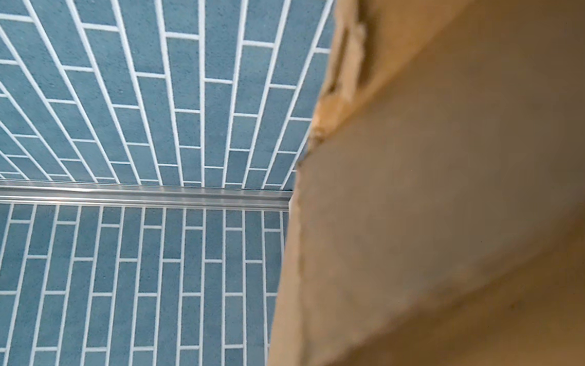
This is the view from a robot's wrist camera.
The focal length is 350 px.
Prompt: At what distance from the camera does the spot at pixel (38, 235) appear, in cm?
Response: It's about 61.7 cm away.

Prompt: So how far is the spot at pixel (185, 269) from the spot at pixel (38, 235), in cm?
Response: It comes to 28.5 cm.

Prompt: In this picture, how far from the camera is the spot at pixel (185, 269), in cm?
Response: That's 65.9 cm.

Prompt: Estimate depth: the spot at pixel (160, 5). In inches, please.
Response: It's about 13.9 in away.

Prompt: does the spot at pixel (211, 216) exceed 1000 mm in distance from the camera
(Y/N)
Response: N

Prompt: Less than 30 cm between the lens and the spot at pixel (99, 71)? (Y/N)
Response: N

